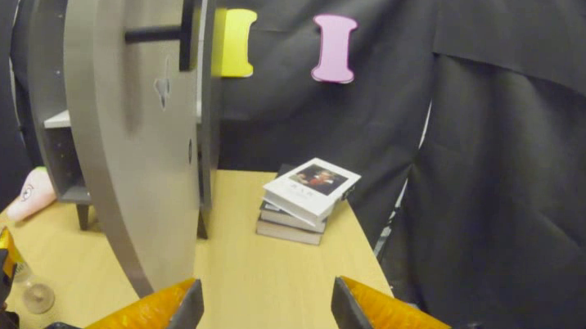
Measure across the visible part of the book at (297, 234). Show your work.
Physical size ≈ 15.5 cm
Endpoints: (257, 226), (320, 239)
Size in pixels = √((320 − 257)² + (239 − 226)²) = 64 px
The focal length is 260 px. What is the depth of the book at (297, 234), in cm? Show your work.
Depth = focal length × physical size / size in pixels = 260 × 15.5 / 64 = 63.0 cm
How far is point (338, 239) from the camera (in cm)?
61.4
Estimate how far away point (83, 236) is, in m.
0.516
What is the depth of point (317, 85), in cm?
81.4
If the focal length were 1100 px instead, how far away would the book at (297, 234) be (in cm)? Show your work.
Depth = focal length × physical size / size in pixels = 1100 × 15.5 / 64 = 266.4 cm
